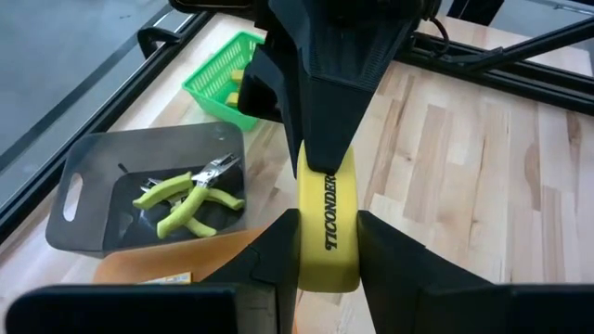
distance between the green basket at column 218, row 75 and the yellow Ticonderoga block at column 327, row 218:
0.43 m.
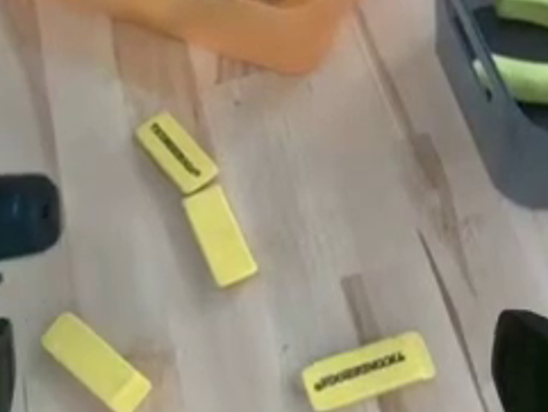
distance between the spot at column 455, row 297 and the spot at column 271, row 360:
0.09 m.
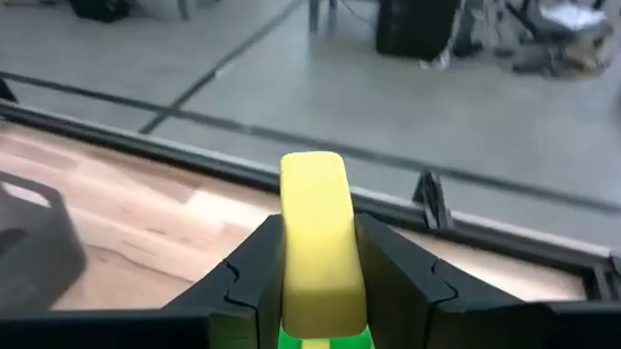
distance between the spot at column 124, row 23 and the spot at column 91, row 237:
3.19 m.
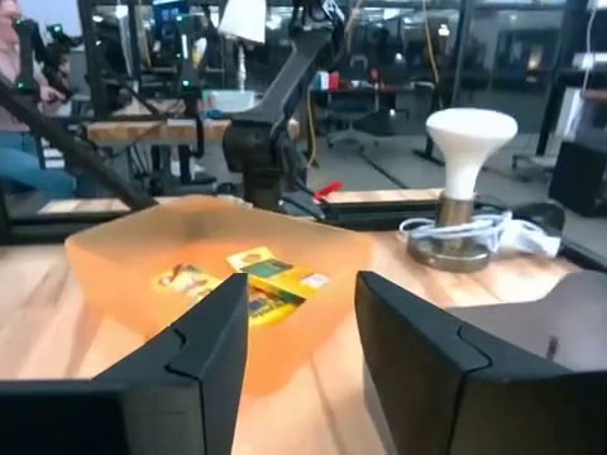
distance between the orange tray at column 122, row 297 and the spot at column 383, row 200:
0.48 m.
